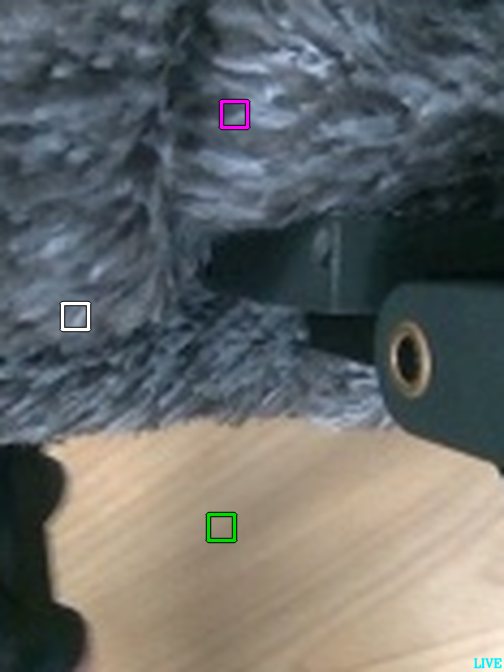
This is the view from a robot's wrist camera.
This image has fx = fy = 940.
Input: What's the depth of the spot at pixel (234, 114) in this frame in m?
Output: About 0.074 metres
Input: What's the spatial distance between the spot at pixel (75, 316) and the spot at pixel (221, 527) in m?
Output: About 0.181 metres
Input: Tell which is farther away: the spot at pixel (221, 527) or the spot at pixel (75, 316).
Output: The spot at pixel (221, 527)
